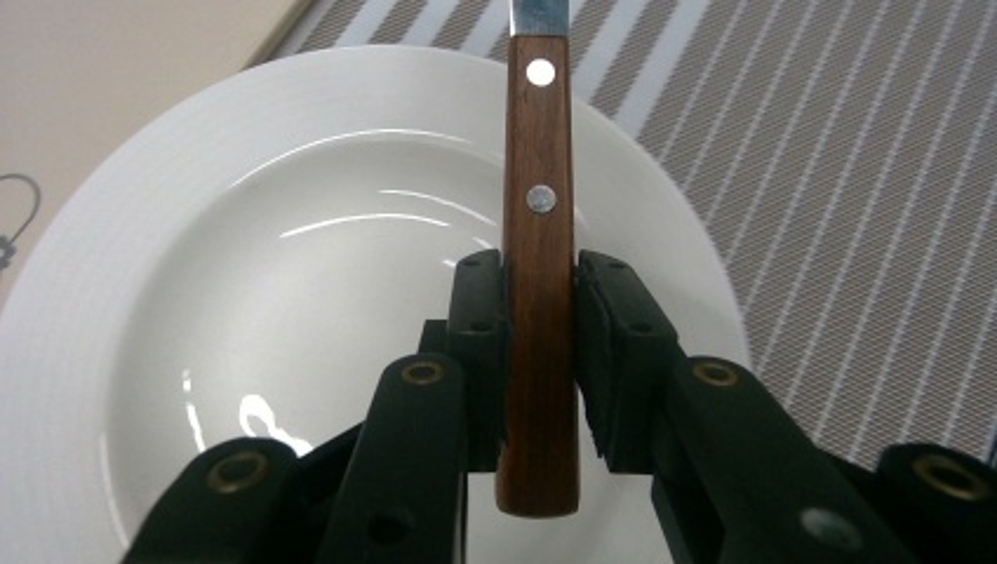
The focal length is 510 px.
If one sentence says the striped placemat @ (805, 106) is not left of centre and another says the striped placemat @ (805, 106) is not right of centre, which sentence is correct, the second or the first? the first
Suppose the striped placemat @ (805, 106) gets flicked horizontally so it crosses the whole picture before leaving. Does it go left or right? left
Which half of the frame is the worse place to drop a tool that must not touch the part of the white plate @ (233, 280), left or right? left
